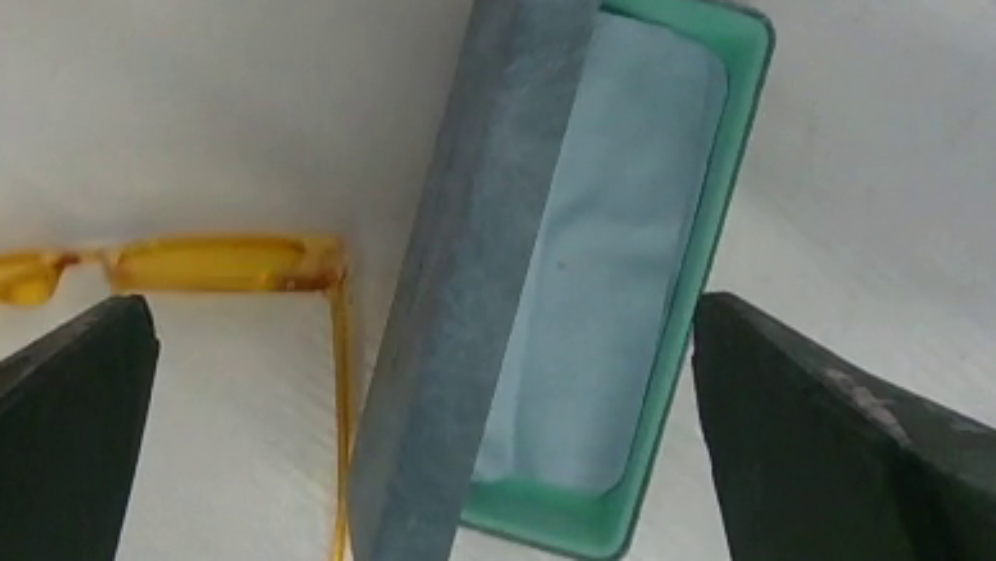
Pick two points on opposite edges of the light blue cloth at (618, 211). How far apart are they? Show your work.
Real size ≈ 13.6 cm
Opposite edges: (545, 483), (668, 31)
Apparent size = √((668 - 545)² + (483 - 31)²) = 468 px
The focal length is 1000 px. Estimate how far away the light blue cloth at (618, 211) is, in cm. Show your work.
Depth = focal length · real size / apparent size = 1000 · 13.6 / 468 = 29.1 cm
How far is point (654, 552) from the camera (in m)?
0.295
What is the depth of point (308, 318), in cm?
29.7
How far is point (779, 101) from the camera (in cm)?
28.9
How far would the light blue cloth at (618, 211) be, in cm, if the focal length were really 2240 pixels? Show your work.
Depth = focal length · real size / apparent size = 2240 · 13.6 / 468 = 65.1 cm
